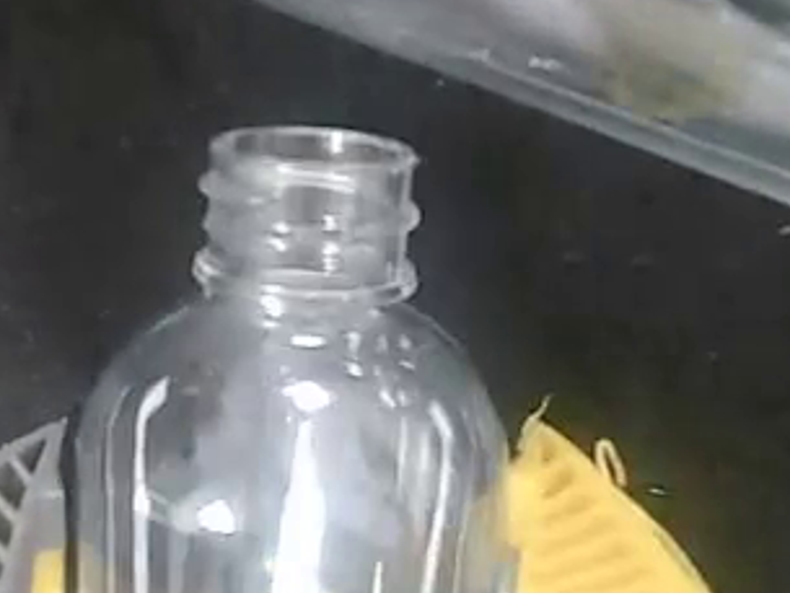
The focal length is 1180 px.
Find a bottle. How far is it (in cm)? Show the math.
Location: (291, 454)
Edges: (75, 529), (500, 533)
Size in pixels = sqrt((500 - 75)^2 + (533 - 529)^2) = 425 px
Real size ≈ 4.2 cm
Depth = focal length * real size / size in pixels = 1180 * 4.2 / 425 = 11.7 cm
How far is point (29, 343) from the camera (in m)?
0.136
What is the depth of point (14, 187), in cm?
13.0
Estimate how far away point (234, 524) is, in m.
0.109
